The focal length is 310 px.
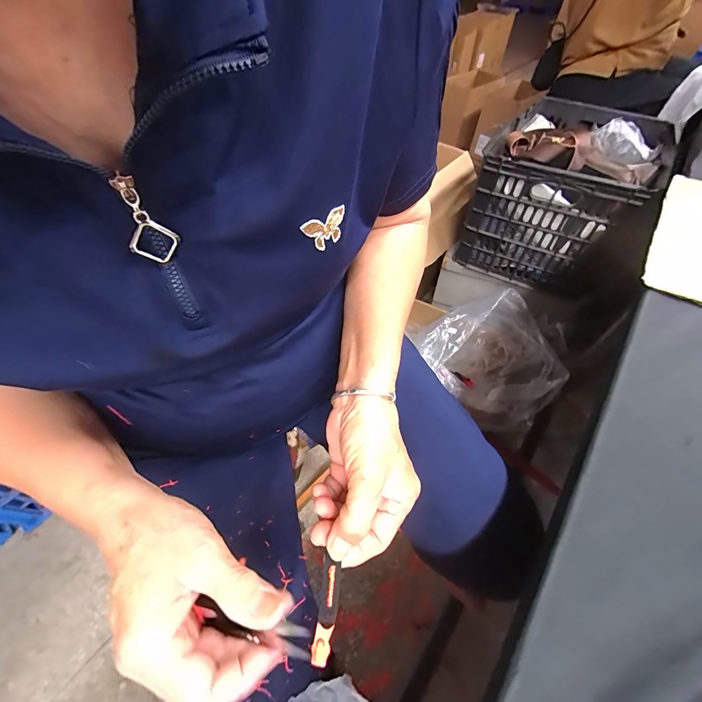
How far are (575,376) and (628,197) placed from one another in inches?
15.42

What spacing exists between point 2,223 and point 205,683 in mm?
238

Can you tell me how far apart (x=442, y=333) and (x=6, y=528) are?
4.205 feet

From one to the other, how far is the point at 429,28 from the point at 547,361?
0.736 m

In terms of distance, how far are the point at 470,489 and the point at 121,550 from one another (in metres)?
0.287

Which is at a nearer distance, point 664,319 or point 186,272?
point 186,272

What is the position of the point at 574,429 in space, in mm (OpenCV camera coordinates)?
(556, 196, 769)

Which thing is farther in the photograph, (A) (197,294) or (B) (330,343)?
(B) (330,343)

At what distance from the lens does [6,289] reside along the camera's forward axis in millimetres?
141

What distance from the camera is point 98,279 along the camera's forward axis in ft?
0.500

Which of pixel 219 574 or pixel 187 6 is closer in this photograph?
pixel 187 6

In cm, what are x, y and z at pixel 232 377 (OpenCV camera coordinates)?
(-10.0, 2.3, 26.2)

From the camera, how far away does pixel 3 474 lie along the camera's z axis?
0.728ft

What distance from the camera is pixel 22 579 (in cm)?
81.0

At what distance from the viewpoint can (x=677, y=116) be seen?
769 mm

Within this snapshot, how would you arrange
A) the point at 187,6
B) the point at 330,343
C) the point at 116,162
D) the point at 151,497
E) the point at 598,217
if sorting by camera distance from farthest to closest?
1. the point at 598,217
2. the point at 330,343
3. the point at 151,497
4. the point at 116,162
5. the point at 187,6

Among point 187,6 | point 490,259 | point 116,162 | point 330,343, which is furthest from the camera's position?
point 490,259

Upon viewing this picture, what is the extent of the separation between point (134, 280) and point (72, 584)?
1.084 meters

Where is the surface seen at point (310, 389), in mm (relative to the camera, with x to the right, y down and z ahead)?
(-41, 39, 313)

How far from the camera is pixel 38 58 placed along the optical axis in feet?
0.388

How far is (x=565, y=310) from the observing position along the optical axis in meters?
0.760

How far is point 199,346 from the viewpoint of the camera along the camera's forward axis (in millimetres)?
192

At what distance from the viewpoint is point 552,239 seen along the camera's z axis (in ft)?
2.278
